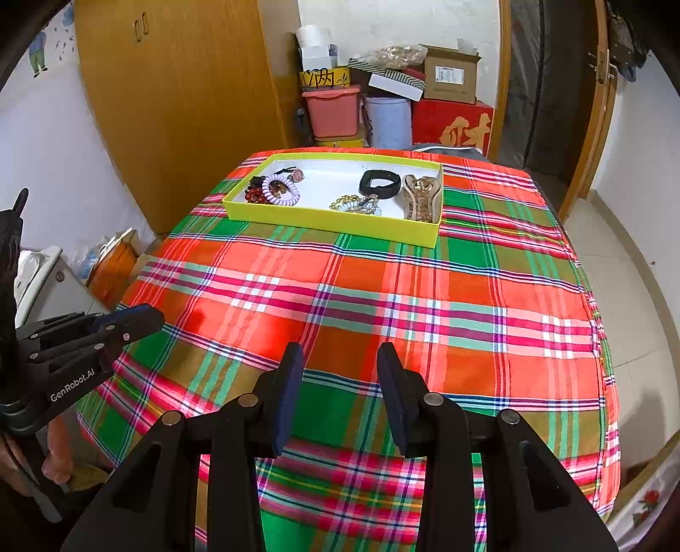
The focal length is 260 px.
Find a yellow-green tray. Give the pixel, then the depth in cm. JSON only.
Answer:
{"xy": [336, 223], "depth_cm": 28.6}

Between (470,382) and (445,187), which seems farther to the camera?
(445,187)

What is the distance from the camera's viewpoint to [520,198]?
0.318 metres

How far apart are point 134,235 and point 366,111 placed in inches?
41.17

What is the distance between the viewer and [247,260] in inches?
11.18

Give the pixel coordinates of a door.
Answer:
[595, 106]

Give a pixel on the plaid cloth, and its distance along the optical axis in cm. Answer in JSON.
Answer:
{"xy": [383, 297], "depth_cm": 23.4}

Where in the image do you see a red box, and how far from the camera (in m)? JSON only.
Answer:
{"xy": [453, 123], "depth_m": 0.927}

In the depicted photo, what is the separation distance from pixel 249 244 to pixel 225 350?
13.6 centimetres

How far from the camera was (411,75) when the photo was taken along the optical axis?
2.489ft

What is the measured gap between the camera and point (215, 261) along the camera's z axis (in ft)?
0.947

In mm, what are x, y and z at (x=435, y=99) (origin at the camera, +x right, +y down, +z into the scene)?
(417, -790, 854)

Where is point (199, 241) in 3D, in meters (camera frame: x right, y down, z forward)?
(-0.187, -0.060, 0.319)

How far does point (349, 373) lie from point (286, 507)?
11.6 centimetres

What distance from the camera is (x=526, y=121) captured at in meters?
1.107

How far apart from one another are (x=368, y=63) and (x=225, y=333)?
105.8 cm

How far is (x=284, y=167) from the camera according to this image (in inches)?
16.24

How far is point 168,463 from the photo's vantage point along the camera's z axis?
0.047 meters

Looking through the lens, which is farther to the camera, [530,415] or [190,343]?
[190,343]

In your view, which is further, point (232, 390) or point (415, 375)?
point (232, 390)

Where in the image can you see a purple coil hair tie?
(281, 191)

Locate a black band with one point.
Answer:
(379, 183)

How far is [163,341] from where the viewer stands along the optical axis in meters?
0.226
